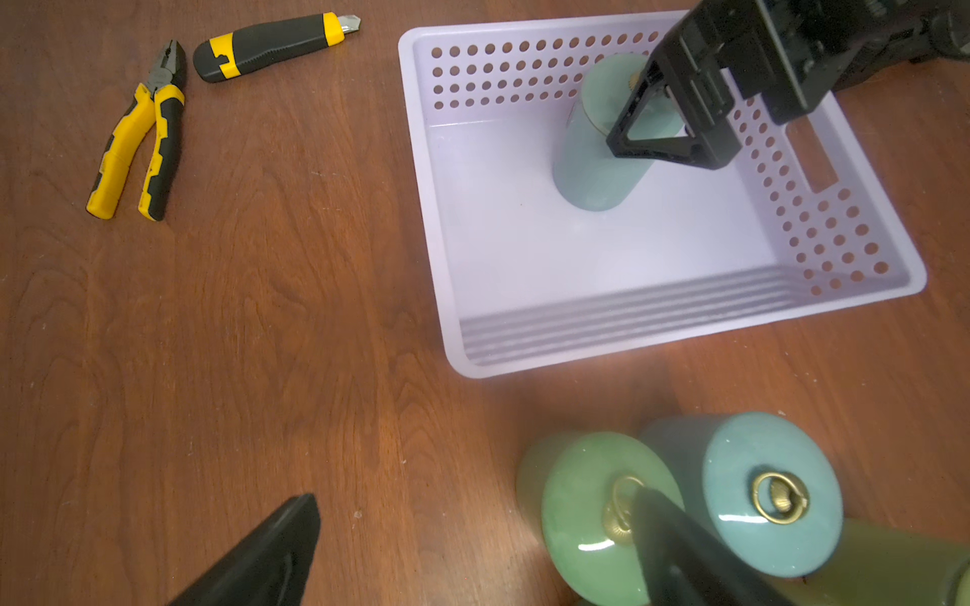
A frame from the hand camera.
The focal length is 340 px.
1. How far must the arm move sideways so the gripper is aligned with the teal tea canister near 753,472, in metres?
0.150 right
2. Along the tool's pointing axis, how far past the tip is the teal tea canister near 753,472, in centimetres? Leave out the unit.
6.5
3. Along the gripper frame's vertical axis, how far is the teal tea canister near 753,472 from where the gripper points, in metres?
0.069 down
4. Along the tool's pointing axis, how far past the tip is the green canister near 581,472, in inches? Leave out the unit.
2.5
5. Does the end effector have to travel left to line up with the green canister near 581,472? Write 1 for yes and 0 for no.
0
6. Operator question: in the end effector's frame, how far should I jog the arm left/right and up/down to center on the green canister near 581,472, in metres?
0.055 right, then 0.065 down
